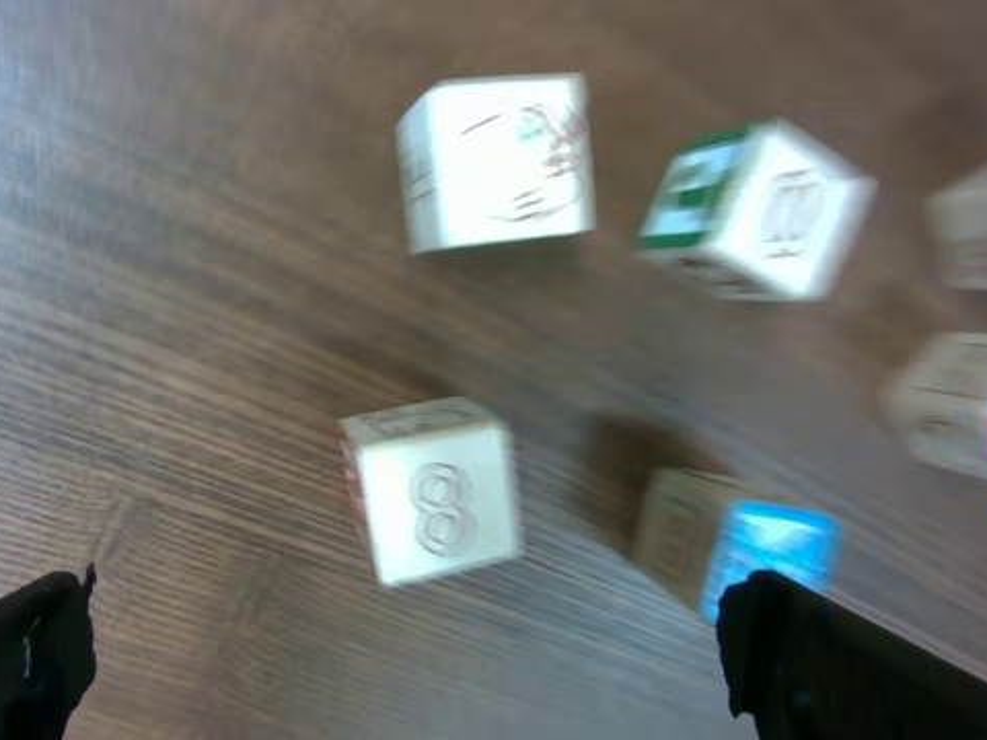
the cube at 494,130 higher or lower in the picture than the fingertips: higher
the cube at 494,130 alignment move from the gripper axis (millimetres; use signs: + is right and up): 17, 56
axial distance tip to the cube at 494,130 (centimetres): 8
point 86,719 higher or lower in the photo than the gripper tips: lower
